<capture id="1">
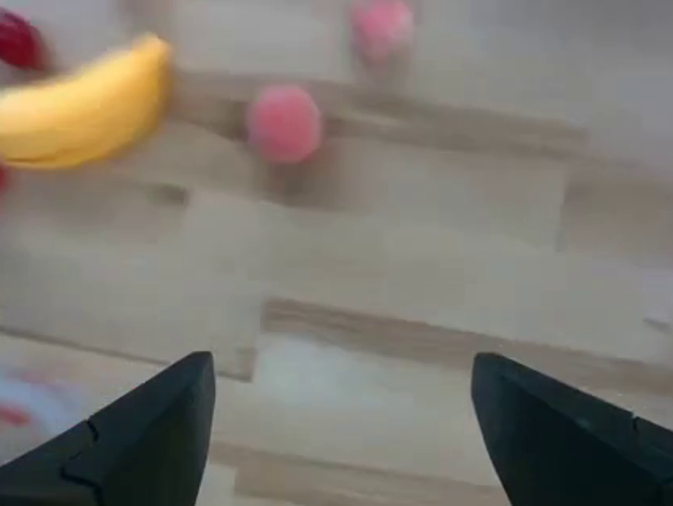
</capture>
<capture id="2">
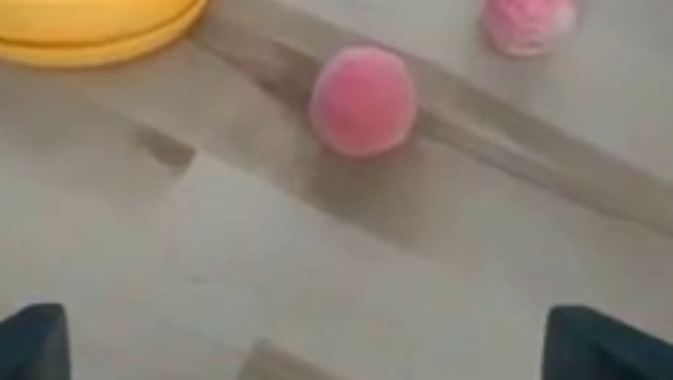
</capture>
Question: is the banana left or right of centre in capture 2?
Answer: Left.

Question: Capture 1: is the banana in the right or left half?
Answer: Left.

